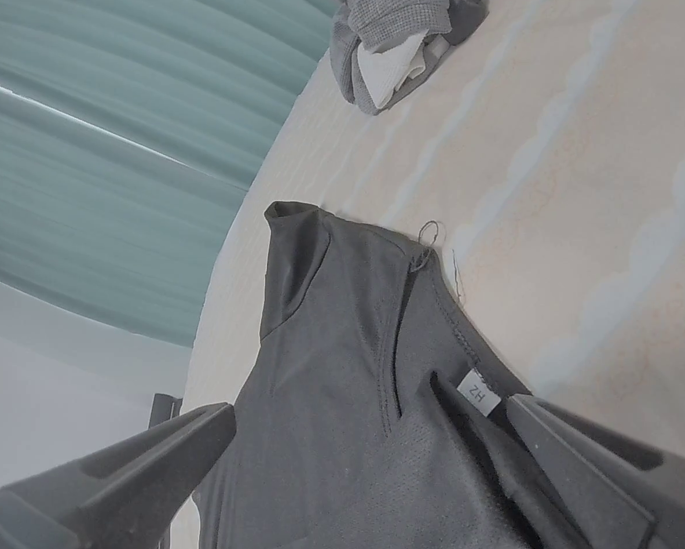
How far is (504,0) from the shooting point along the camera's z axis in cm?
16.3

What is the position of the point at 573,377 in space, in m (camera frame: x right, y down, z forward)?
(0.082, 0.038, 0.087)

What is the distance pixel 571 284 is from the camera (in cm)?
9.7

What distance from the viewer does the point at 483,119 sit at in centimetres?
16.1

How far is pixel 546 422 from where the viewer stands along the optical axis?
0.225ft

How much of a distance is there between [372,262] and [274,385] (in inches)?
7.07

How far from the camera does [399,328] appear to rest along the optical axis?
167mm

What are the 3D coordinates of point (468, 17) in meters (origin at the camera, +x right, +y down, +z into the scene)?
(0.102, -0.213, 0.185)

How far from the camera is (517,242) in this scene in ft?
0.404

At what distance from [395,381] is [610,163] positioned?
0.484 feet

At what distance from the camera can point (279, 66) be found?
1.208 metres

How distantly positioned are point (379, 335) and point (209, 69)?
1540 millimetres

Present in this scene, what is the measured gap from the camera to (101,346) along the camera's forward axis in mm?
1981

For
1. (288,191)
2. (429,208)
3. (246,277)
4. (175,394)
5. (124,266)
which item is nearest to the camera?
(429,208)

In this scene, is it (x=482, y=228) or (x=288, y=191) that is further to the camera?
(x=288, y=191)

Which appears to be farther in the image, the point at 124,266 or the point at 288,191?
the point at 124,266

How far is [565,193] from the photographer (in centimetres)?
10.6

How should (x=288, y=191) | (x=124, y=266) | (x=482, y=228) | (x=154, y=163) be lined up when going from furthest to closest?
(x=124, y=266) → (x=154, y=163) → (x=288, y=191) → (x=482, y=228)

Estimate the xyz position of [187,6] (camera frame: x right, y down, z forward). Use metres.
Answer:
(-0.709, -1.154, 0.940)

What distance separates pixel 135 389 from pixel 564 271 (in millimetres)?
2708

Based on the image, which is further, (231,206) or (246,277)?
(231,206)

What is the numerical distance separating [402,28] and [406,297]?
8.39 inches

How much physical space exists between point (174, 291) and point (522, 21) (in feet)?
7.849
